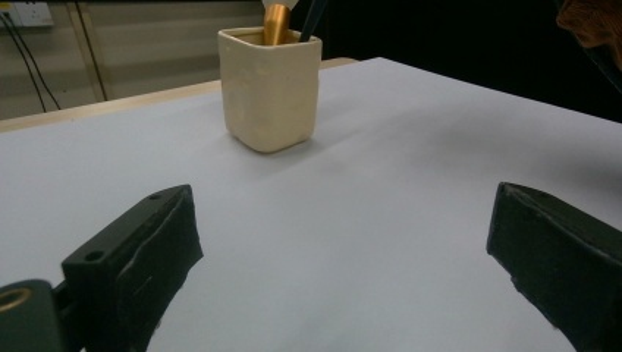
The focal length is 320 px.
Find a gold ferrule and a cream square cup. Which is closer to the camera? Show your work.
Gold ferrule: at (277, 24), depth ≈ 32.1 cm
Cream square cup: at (269, 74), depth ≈ 28.0 cm
Compare the depths: 28.0 < 32.1
Answer: cream square cup
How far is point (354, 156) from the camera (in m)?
0.34
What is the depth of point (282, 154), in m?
0.34
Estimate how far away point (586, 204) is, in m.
0.30
